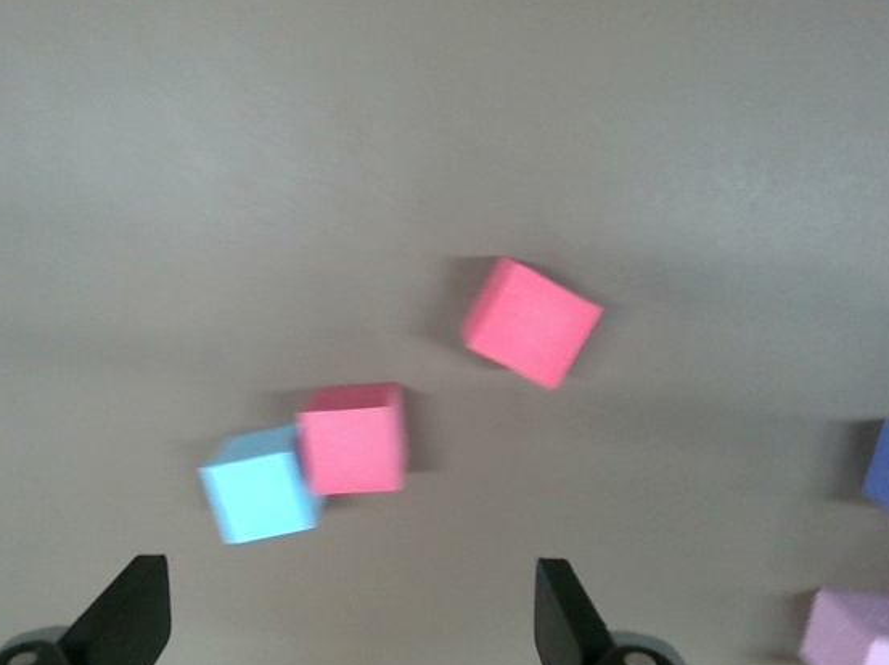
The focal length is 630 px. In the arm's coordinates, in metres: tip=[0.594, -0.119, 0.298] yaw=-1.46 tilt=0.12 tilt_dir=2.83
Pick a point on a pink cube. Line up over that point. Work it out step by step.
Pink cube: at (351, 424)
Where the gripper would land: (396, 362)
Error right in the picture ≈ -0.028 m
Error up in the picture ≈ -0.030 m
Picture right, in the arm's axes = (cos(yaw), sin(yaw)) = (cos(-1.46), sin(-1.46)) = (0.111, -0.994)
Picture up, in the arm's axes = (-sin(yaw), cos(yaw)) = (0.994, 0.111)
Move = error right × picture right + error up × picture up = -0.028 × (0.111, -0.994) + (-0.030) × (0.994, 0.111) = (-0.033, 0.025) m
New position = tip + move = (0.594, -0.119) + (-0.033, 0.025) = (0.561, -0.094) m
Length of the move = √((-0.033)² + 0.025²) = 0.041 m
Already lined up (within 0.02 m)? 0.041 ≥ 0.02, so no
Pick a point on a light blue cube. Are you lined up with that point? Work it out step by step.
Light blue cube: at (251, 479)
Where the gripper would land: (396, 362)
Error right in the picture ≈ -0.098 m
Error up in the picture ≈ -0.069 m
Picture right, in the arm's axes = (cos(yaw), sin(yaw)) = (cos(-1.46), sin(-1.46)) = (0.111, -0.994)
Picture up, in the arm's axes = (-sin(yaw), cos(yaw)) = (0.994, 0.111)
Move = error right × picture right + error up × picture up = -0.098 × (0.111, -0.994) + (-0.069) × (0.994, 0.111) = (-0.079, 0.090) m
New position = tip + move = (0.594, -0.119) + (-0.079, 0.090) = (0.515, -0.029) m
Length of the move = √((-0.079)² + 0.090²) = 0.120 m
Lined up (within 0.02 m)? 0.120 ≥ 0.02, so no
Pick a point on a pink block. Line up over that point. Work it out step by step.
Pink block: at (526, 323)
Where the gripper would land: (396, 362)
Error right in the picture ≈ 0.085 m
Error up in the picture ≈ 0.037 m
Picture right, in the arm's axes = (cos(yaw), sin(yaw)) = (cos(-1.46), sin(-1.46)) = (0.111, -0.994)
Picture up, in the arm's axes = (-sin(yaw), cos(yaw)) = (0.994, 0.111)
Move = error right × picture right + error up × picture up = 0.085 × (0.111, -0.994) + 0.037 × (0.994, 0.111) = (0.046, -0.080) m
New position = tip + move = (0.594, -0.119) + (0.046, -0.080) = (0.640, -0.199) m
Length of the move = √(0.046² + (-0.080)²) = 0.092 m
Already lined up (within 0.02 m)? 0.092 ≥ 0.02, so no
